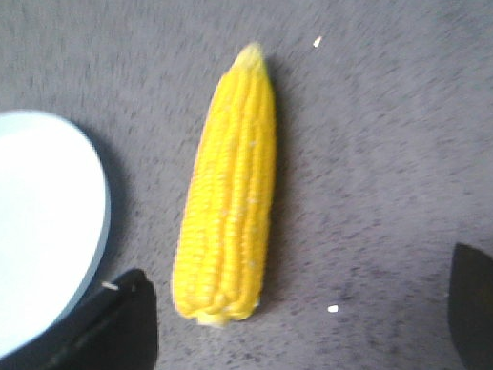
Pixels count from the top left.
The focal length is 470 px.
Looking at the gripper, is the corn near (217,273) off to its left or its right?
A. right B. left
B. left
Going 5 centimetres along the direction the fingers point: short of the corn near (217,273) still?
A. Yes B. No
A. Yes
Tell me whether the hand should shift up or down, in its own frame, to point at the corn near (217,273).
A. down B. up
A. down
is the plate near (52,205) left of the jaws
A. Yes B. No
A. Yes
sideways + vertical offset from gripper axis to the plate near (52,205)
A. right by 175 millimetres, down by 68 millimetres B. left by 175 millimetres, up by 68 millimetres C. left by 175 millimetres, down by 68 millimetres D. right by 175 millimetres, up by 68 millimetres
C. left by 175 millimetres, down by 68 millimetres
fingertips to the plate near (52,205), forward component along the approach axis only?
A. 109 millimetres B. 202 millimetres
B. 202 millimetres
